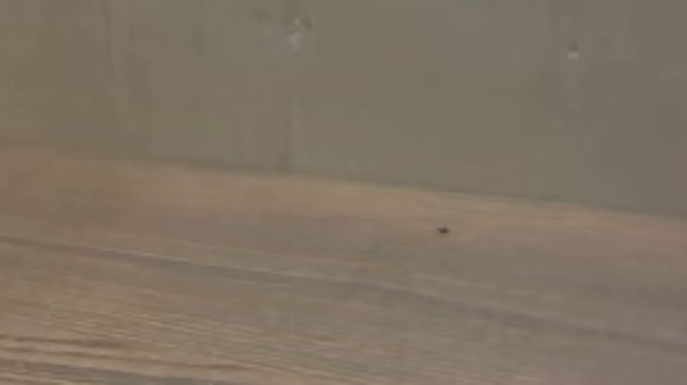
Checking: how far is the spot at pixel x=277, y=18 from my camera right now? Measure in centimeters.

60.9 centimeters

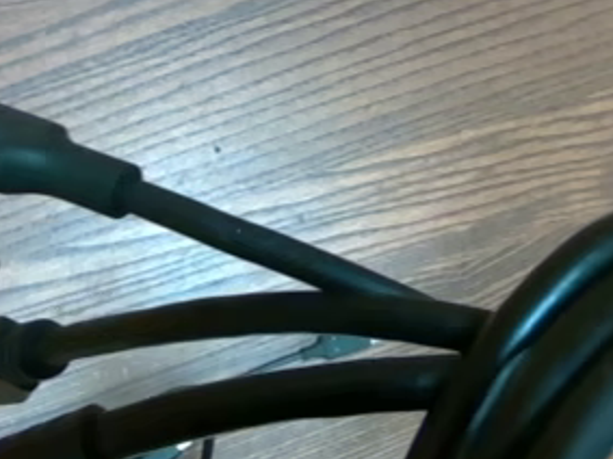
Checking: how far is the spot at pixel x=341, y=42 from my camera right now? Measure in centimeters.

40.3 centimeters

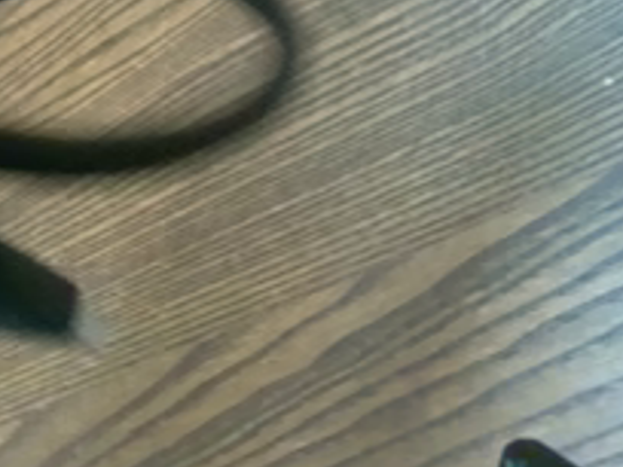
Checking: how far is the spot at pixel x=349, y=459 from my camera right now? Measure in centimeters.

33.0 centimeters

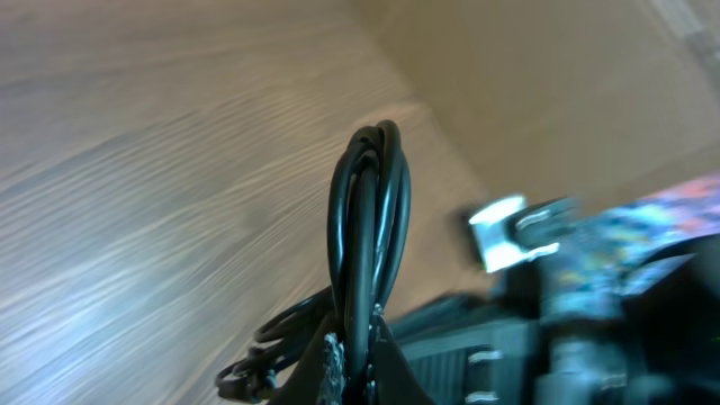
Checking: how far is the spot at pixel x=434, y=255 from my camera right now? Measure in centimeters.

67.9 centimeters

